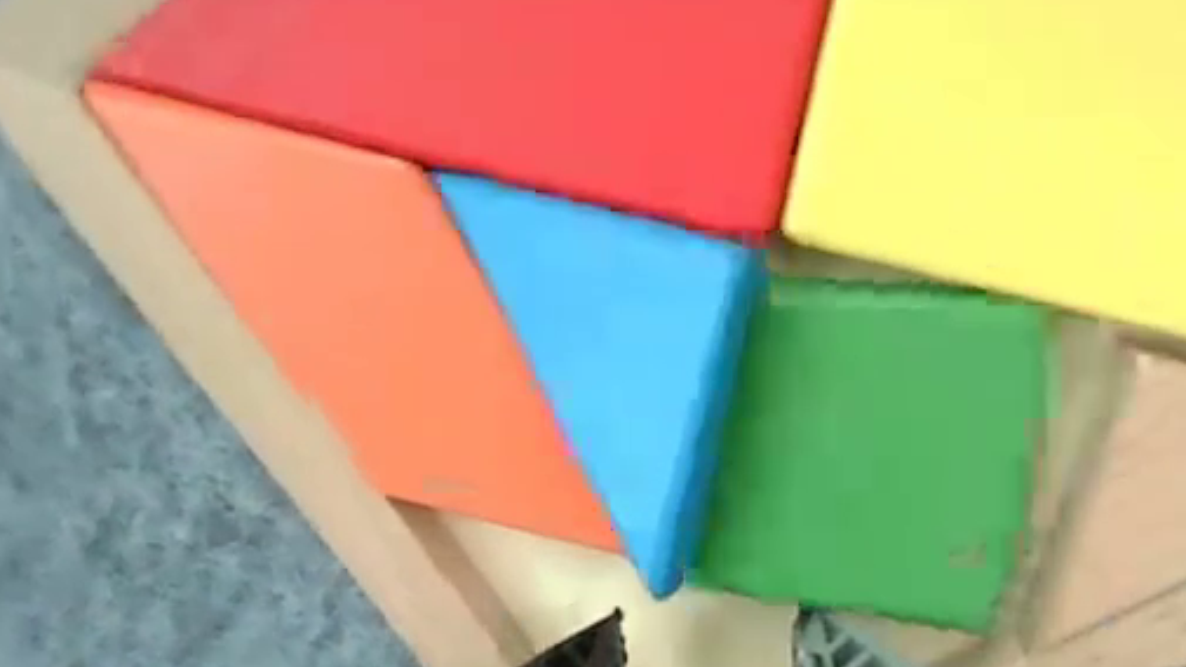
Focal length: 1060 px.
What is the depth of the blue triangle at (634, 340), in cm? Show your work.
Real span ≈ 2.6 cm
Edge pixels: (541, 389), (764, 274)
Apparent span = √((764 − 541)² + (389 − 274)²) = 251 px
Distance = focal length × real span / apparent span = 1060 × 2.6 / 251 = 11.0 cm
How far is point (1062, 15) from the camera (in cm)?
9.4
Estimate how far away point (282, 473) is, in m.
0.119
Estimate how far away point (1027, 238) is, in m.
0.101
